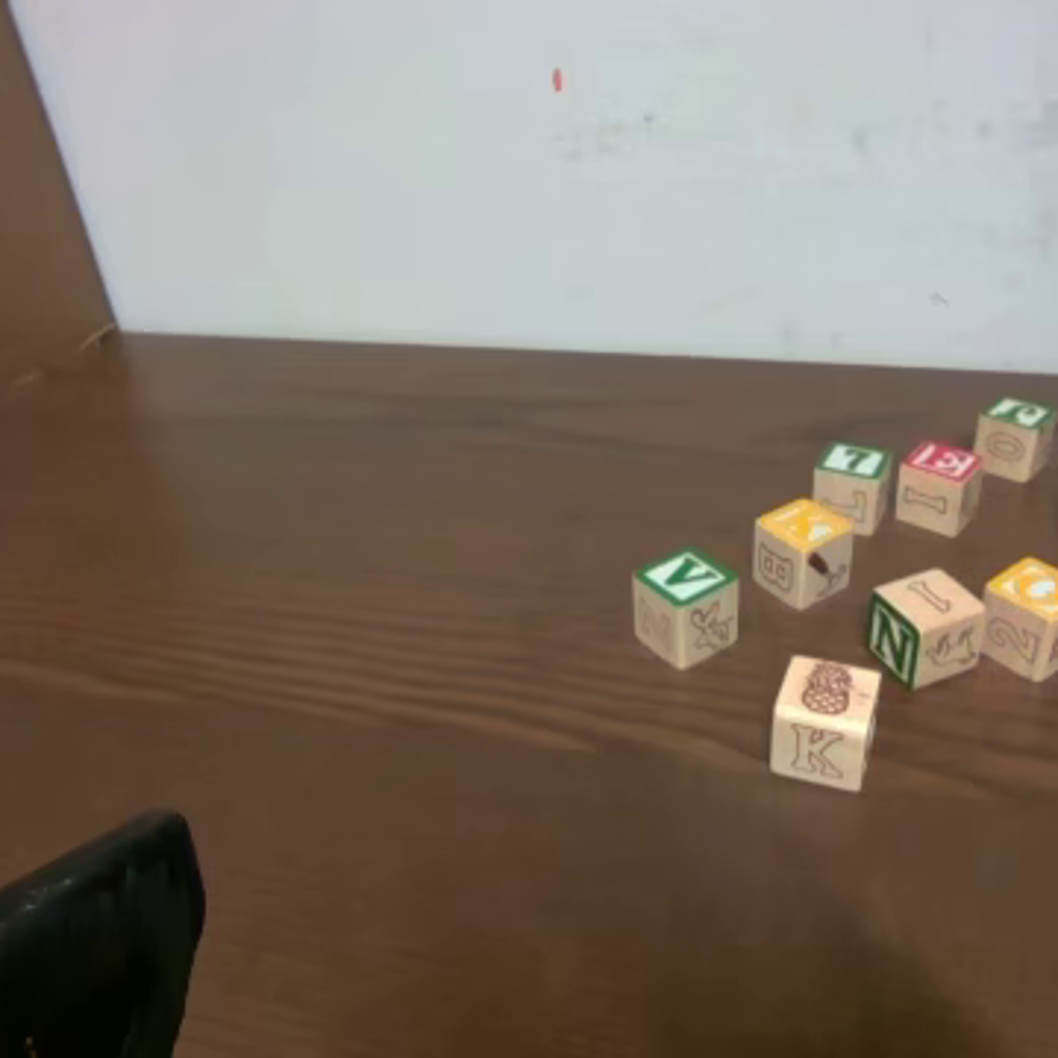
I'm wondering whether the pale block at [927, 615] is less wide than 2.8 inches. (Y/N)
Y
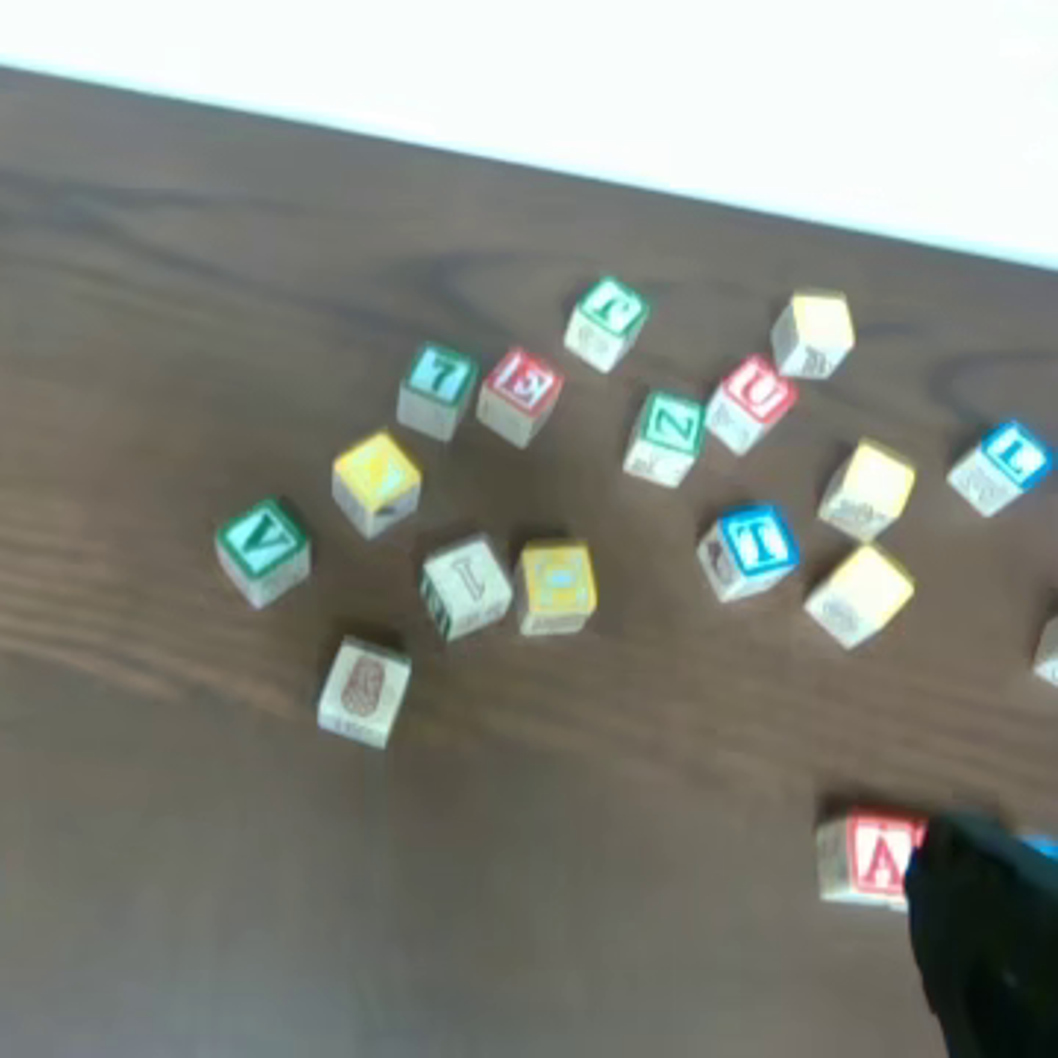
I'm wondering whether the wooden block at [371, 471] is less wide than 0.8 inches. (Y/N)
N
